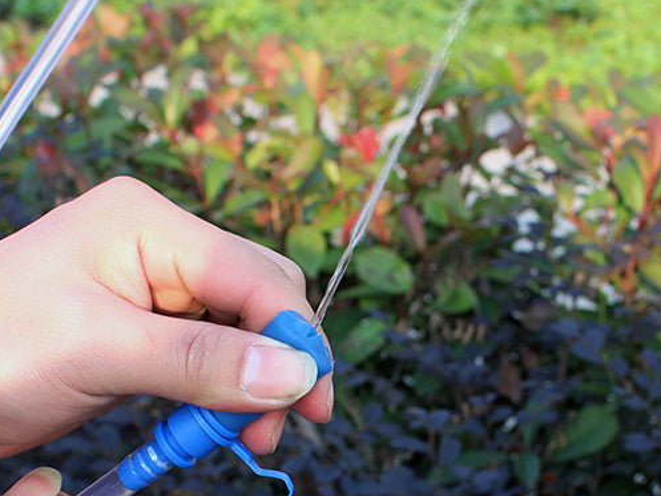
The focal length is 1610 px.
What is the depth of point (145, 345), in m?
0.503
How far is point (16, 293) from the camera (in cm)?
51.5
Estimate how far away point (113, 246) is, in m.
0.519
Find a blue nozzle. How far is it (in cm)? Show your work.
Position in the image: (208, 423)
Edges: (125, 484), (317, 330)
Span in pixels = sqrt((317 - 125)^2 + (484 - 330)^2) = 246 px
True span ≈ 7.9 cm
Depth = focal length * true span / span in pixels = 1610 * 7.9 / 246 = 51.7 cm
